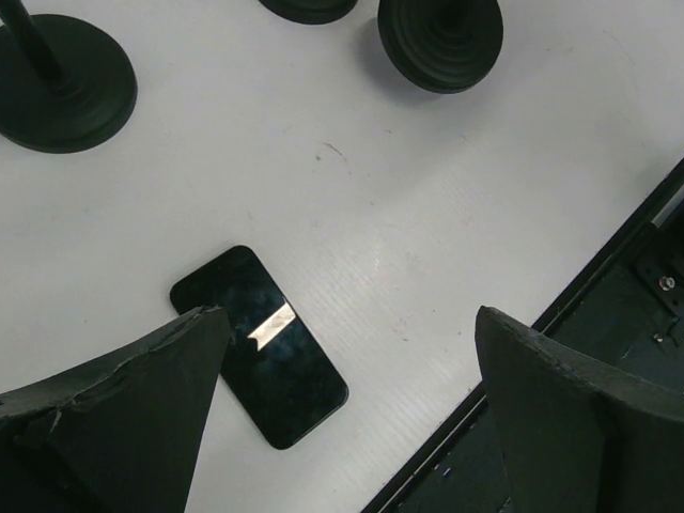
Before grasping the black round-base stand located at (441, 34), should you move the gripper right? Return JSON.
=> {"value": true}
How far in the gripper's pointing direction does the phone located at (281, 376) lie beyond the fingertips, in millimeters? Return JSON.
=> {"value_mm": 76}
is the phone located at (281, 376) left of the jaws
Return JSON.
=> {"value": true}
